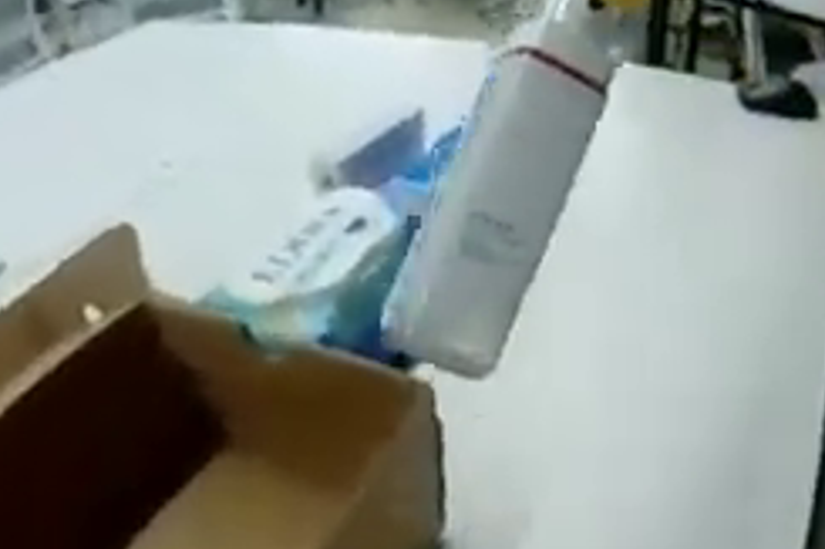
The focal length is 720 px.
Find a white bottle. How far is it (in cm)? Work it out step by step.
Pixel: (459, 287)
Opposite edges: (467, 135), (572, 182)
Apparent span = sqrt((572 - 467)^2 + (182 - 135)^2) = 115 px
Physical span: about 2.8 cm
Depth = focal length * physical span / apparent span = 720 * 2.8 / 115 = 17.5 cm
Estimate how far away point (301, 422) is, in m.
0.306
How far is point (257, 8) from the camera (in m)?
3.414
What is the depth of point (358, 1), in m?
4.266
